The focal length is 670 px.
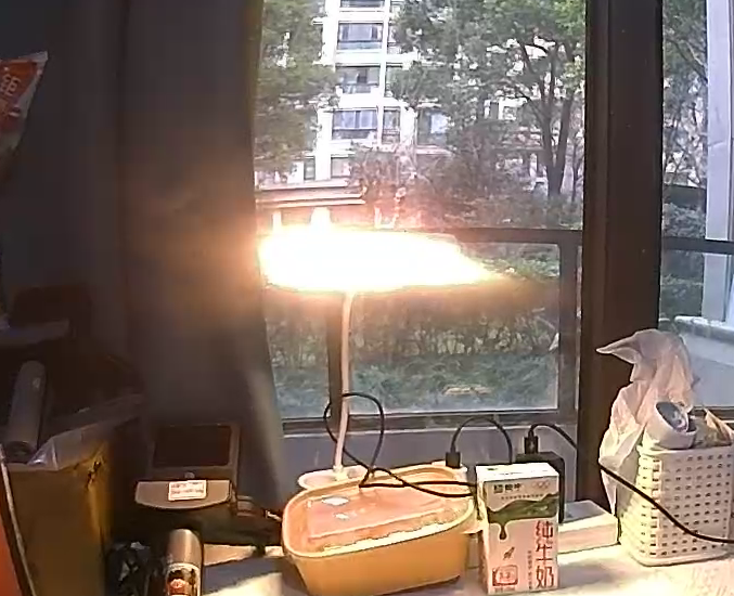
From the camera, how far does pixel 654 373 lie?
637mm

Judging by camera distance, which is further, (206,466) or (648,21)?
(648,21)

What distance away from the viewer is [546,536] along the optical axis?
0.52m

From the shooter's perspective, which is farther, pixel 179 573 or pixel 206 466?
pixel 206 466

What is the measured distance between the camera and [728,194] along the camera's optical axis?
106.36 inches

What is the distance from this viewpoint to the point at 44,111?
2.181 feet

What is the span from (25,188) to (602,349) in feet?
2.13

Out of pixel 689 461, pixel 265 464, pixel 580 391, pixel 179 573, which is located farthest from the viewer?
pixel 580 391

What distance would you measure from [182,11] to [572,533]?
2.021 feet

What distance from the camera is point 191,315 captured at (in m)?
0.59

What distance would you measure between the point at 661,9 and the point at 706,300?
211.7 centimetres

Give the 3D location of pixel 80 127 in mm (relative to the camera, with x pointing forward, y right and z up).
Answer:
(650, -309, 193)

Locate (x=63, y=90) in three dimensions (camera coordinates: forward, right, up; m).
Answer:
(0.657, -0.341, 0.241)

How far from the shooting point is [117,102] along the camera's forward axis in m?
0.61

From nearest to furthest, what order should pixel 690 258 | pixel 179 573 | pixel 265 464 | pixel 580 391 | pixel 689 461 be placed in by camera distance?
pixel 179 573
pixel 689 461
pixel 265 464
pixel 580 391
pixel 690 258

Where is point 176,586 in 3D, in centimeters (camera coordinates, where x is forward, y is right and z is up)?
(45.8, -15.4, -20.5)

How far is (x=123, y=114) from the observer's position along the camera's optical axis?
59.4 cm

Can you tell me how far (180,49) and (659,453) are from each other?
0.56 meters

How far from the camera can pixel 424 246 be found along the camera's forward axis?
534mm

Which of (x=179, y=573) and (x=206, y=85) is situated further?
(x=206, y=85)

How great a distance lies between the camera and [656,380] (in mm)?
632

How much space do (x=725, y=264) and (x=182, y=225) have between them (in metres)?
2.33

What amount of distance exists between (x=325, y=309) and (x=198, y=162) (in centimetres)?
18.5
